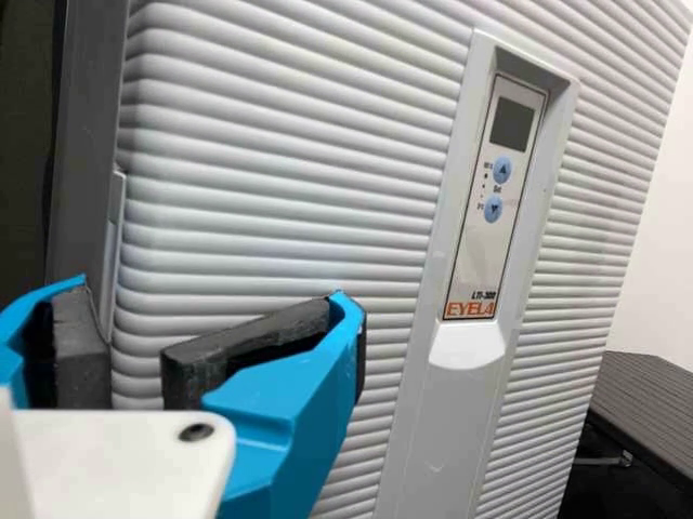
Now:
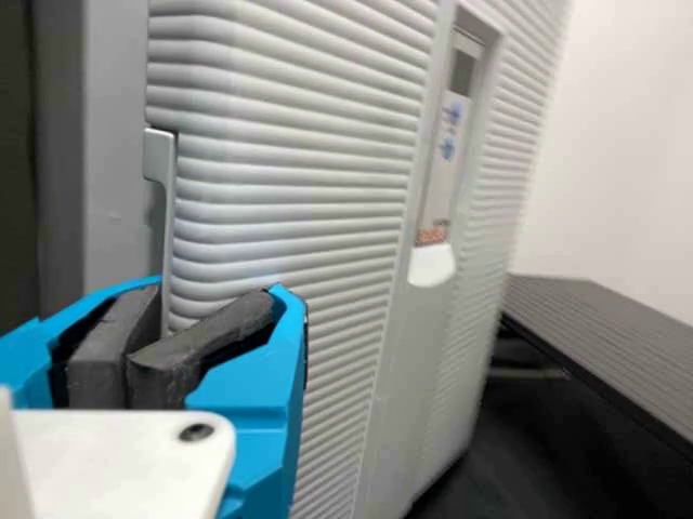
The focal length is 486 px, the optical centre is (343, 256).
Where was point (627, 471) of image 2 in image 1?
out of view
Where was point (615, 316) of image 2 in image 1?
out of view
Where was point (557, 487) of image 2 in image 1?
out of view
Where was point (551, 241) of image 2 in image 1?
[625, 314]
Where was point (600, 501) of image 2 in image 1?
out of view
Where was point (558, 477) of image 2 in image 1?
out of view
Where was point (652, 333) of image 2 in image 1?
out of view
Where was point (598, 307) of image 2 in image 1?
out of view
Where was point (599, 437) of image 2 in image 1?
out of view
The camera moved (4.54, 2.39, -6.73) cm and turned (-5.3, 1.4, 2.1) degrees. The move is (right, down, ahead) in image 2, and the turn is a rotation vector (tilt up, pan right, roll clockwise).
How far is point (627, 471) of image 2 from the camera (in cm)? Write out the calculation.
Same point in image 1: out of view, so can't triangulate
Depth ≈ 48.1 cm
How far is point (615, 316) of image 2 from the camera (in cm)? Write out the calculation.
Same point in image 1: out of view, so can't triangulate
Depth ≈ 53.4 cm
